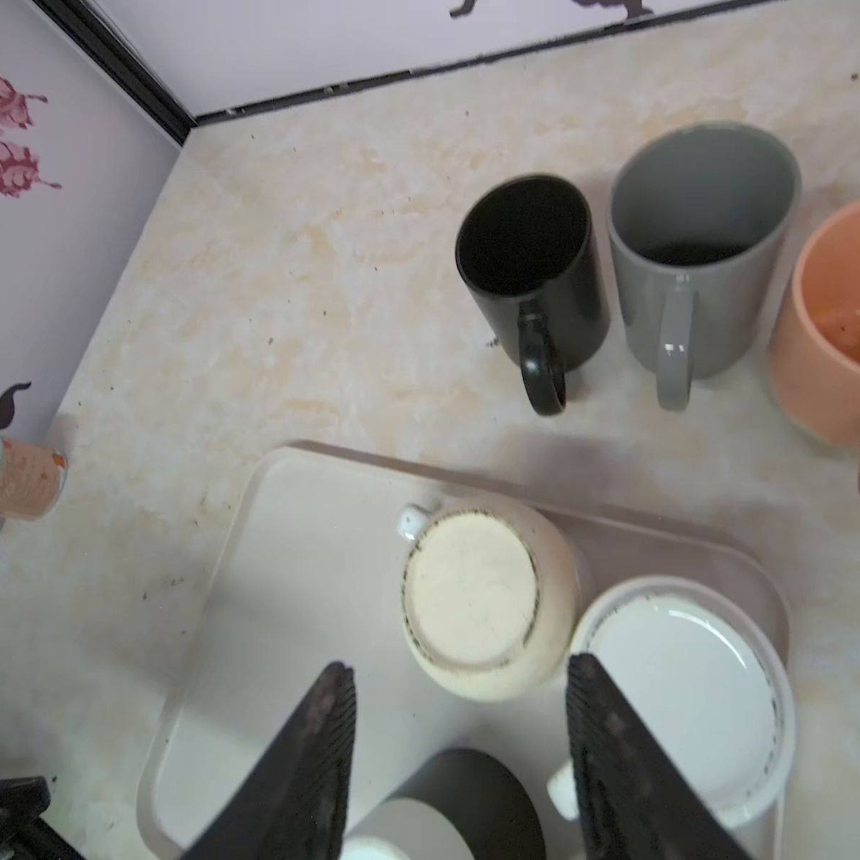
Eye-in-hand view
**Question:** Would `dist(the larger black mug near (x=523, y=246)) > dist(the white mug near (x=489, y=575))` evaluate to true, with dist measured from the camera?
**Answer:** yes

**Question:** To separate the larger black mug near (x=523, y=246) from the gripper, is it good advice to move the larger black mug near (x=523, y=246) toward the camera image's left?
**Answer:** no

